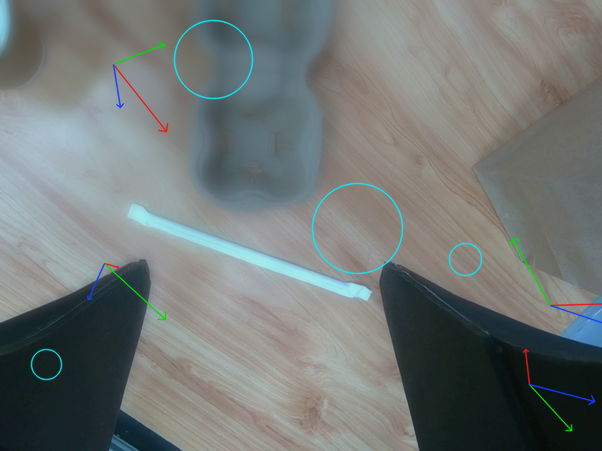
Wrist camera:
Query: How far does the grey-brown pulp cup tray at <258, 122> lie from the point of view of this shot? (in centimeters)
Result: Looks like 35 cm.
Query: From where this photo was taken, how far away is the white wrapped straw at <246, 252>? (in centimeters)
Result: About 37 cm.
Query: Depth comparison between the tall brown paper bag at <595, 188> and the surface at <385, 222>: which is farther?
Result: The surface at <385, 222> is further away.
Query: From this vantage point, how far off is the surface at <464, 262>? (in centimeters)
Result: It's about 42 cm away.
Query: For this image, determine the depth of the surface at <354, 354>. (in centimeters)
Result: Roughly 42 cm from the viewpoint.
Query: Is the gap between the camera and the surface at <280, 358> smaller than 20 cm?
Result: no
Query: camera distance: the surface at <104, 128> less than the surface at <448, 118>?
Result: yes
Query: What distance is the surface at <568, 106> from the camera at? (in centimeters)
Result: It's roughly 39 cm from the lens.
